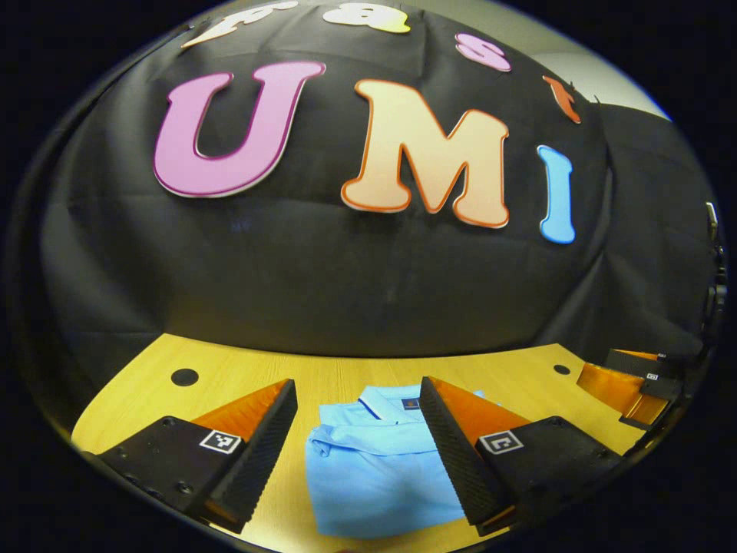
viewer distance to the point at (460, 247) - 0.41 m.
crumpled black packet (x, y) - Not in view.
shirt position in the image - (374, 461)
